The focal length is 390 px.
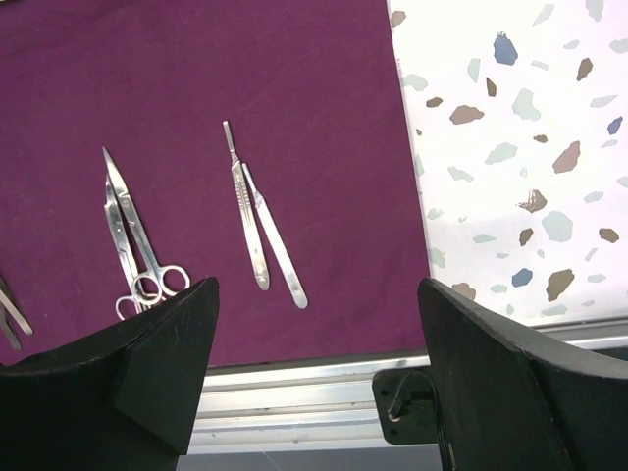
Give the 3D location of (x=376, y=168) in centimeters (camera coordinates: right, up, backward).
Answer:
(3.9, 5.2, -27.5)

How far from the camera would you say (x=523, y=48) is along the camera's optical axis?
238 mm

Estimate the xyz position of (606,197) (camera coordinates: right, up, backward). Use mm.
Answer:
(190, 29, -254)

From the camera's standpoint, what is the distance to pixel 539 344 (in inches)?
3.22

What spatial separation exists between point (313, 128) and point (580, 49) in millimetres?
173

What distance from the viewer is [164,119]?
294mm

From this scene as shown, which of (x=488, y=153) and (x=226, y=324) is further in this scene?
(x=226, y=324)

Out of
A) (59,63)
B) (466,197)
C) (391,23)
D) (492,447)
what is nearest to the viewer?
(492,447)

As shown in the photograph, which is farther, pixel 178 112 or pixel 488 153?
pixel 178 112

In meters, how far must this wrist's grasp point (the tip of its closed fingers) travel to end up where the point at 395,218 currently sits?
0.149

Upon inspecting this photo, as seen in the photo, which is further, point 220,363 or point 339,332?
point 220,363

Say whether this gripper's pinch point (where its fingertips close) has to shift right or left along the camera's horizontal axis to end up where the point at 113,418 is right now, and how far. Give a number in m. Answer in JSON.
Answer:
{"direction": "left", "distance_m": 0.038}

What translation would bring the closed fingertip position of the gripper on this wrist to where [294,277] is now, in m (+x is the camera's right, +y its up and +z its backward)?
(-0.020, -0.011, -0.163)

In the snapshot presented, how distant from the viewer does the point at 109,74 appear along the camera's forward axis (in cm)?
29.1

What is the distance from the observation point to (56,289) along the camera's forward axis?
365 mm

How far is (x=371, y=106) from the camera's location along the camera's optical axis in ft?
0.863

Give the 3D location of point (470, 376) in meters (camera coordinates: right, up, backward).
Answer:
(0.038, -0.034, -0.097)

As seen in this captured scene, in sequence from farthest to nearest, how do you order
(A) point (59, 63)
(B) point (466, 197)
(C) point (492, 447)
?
(A) point (59, 63), (B) point (466, 197), (C) point (492, 447)

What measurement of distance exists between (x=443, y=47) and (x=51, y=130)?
1.018 ft

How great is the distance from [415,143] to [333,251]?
0.100 m

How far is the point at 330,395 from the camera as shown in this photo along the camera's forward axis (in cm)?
34.3

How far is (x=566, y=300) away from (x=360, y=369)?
0.550 ft

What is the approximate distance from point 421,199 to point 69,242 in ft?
1.014

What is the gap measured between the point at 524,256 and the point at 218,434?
1.068 feet

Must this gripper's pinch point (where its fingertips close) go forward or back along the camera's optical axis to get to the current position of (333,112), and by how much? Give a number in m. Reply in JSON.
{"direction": "forward", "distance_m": 0.120}

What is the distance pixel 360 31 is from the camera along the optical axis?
9.86 inches

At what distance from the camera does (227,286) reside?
1.075 ft
